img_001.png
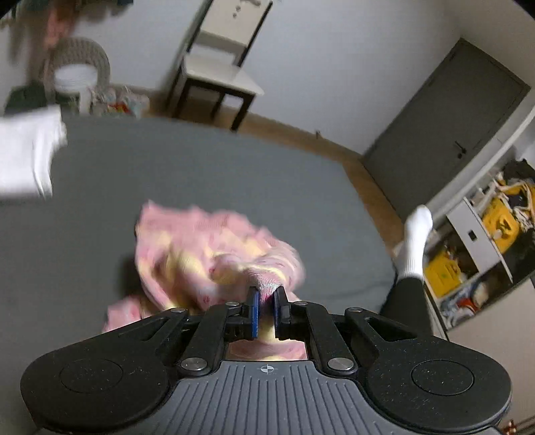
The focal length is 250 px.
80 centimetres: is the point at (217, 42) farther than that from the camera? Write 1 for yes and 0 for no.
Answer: 1
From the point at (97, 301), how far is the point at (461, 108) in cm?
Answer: ~261.4 centimetres
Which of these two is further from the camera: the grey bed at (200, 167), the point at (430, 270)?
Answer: The point at (430, 270)
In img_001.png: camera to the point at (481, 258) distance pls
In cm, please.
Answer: ~119.5 centimetres
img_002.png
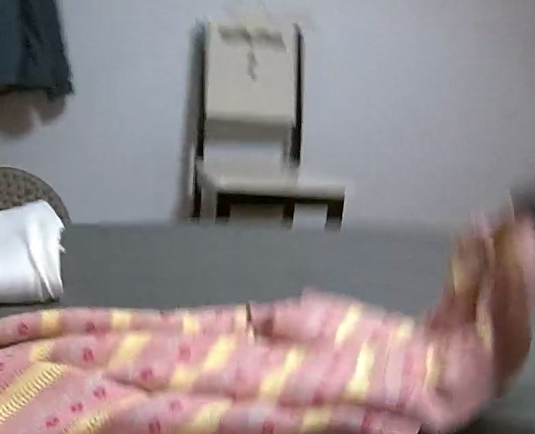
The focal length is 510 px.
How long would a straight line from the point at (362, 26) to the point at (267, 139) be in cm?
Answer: ~58.6 centimetres
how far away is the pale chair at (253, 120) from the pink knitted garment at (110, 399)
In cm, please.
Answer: ~158.9 centimetres
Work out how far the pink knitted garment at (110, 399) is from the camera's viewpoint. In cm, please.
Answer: ~23.1 centimetres
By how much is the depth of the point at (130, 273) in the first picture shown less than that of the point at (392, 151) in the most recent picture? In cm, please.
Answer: 174.5 centimetres
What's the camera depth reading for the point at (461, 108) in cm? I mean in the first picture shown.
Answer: ~156.2 centimetres
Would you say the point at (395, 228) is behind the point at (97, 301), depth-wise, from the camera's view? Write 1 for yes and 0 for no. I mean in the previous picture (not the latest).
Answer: 1
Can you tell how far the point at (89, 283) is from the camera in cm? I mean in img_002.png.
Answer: ~50.6 centimetres
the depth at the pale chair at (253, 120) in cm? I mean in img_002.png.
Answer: ~176.2 centimetres
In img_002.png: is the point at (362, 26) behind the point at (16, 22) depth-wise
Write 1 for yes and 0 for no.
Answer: 1
